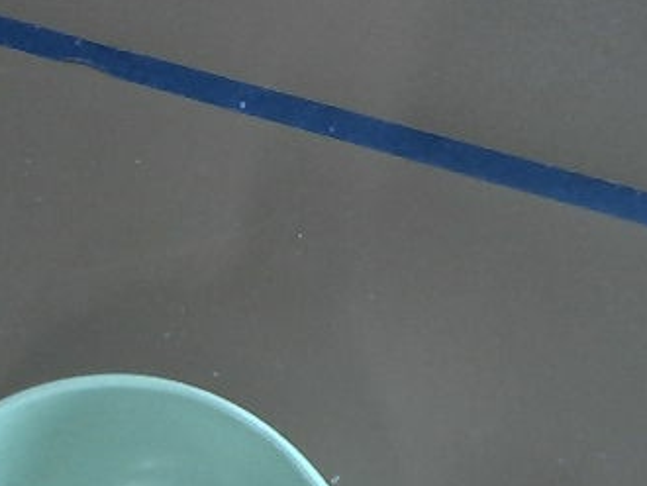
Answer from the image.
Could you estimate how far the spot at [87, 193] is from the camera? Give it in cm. 29.5 cm
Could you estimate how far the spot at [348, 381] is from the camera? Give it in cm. 27.6 cm
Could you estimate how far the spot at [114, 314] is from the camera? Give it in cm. 28.9 cm
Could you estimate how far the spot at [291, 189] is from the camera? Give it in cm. 28.5 cm
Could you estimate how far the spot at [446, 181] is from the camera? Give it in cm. 27.9 cm
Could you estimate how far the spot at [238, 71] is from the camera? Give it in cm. 29.3 cm
